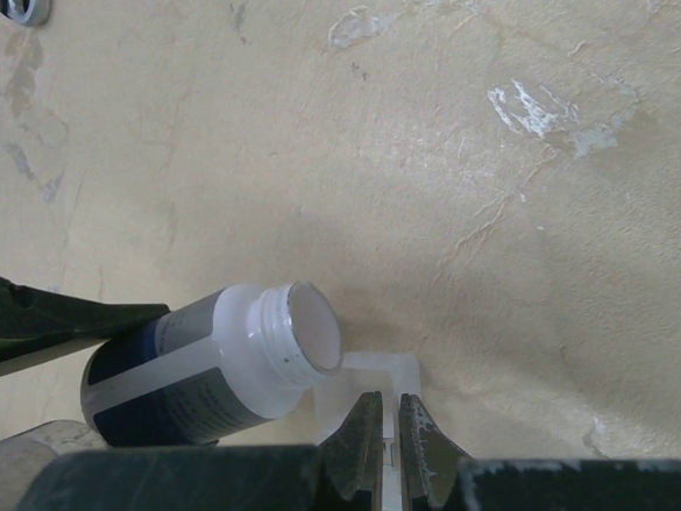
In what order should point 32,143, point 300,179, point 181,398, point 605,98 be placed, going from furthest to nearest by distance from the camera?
1. point 32,143
2. point 300,179
3. point 181,398
4. point 605,98

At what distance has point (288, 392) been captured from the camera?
176 mm

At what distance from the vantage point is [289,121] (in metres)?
0.224

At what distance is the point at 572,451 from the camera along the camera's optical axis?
0.164m

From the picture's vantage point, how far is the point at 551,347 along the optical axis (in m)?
0.165

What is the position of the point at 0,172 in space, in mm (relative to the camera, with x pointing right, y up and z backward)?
(-237, 58, -385)

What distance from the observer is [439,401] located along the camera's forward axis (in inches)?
7.61

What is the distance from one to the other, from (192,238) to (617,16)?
21.2cm

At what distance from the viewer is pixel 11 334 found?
13.6 cm

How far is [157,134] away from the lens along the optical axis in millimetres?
278

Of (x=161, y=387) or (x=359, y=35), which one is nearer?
(x=161, y=387)

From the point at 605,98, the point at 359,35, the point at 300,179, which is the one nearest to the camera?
the point at 605,98

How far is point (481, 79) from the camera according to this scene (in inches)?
6.73

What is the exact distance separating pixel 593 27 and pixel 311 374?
0.142 metres

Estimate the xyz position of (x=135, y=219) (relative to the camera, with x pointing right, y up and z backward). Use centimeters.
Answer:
(-11.3, 2.0, -29.7)

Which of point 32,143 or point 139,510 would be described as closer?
point 139,510

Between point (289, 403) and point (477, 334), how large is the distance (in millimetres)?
72

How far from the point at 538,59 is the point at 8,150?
362 mm

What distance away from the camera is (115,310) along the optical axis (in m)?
0.187

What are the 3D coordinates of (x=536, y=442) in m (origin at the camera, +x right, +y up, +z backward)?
(0.070, -0.067, -0.172)

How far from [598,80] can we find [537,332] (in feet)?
0.275

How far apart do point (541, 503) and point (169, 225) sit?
27.2cm

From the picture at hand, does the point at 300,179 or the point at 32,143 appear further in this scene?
the point at 32,143
